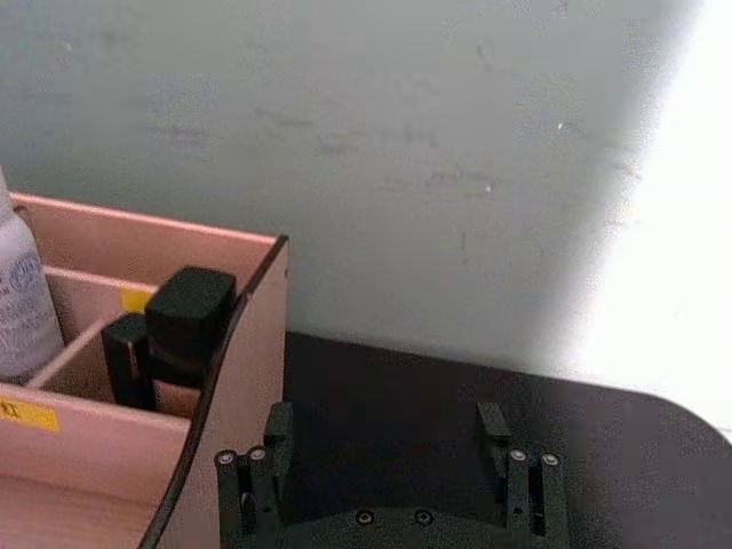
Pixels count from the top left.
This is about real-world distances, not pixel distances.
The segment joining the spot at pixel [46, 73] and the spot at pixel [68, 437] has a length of 27.6 cm.
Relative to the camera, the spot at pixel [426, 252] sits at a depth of 36.6 cm.
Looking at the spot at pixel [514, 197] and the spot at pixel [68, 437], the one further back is the spot at pixel [514, 197].
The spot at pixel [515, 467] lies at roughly 13.2 cm from the camera.
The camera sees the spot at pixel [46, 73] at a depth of 32.7 cm.
